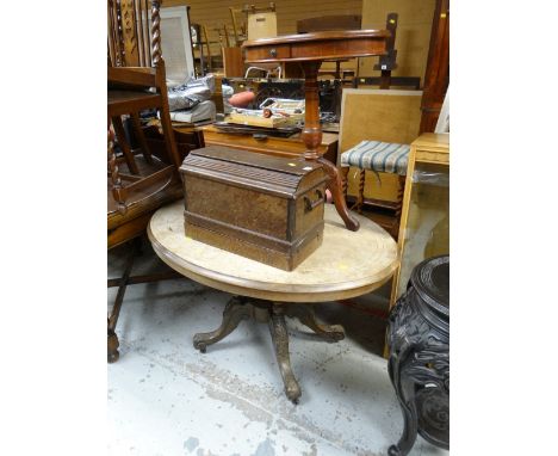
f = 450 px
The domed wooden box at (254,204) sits 1.72m from the camera.
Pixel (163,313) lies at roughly 2.51m from the camera.
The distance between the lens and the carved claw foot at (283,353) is 2.01m.
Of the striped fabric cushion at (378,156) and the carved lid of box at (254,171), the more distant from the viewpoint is the striped fabric cushion.
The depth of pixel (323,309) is 2.52m.
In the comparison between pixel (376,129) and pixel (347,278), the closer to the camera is pixel (347,278).
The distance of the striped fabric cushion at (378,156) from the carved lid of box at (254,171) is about 0.91m.
